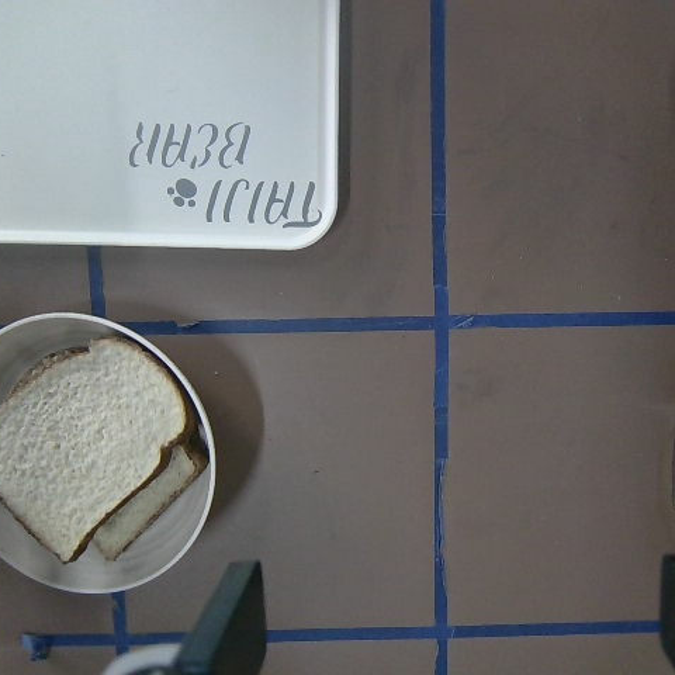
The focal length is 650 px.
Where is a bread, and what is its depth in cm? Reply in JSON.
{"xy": [89, 428], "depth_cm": 43.7}
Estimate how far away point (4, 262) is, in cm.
46.1
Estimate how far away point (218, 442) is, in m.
0.479
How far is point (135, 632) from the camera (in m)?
0.496
